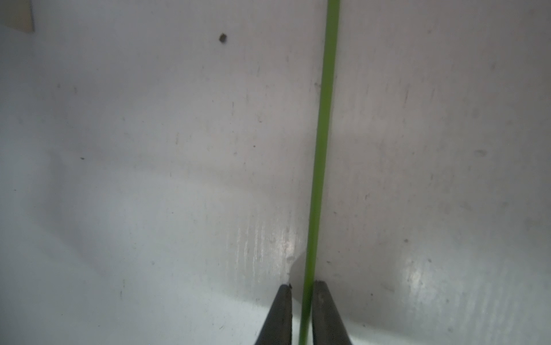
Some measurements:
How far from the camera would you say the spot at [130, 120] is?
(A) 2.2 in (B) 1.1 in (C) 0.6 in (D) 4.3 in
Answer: D
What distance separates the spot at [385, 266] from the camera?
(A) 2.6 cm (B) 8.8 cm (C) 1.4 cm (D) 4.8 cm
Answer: B
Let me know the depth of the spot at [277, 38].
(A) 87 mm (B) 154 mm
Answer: A
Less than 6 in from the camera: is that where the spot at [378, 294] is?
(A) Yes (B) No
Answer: A
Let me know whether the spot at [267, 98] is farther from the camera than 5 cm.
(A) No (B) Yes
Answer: B
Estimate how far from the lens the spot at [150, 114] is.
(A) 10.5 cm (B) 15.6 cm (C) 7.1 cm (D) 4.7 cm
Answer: A
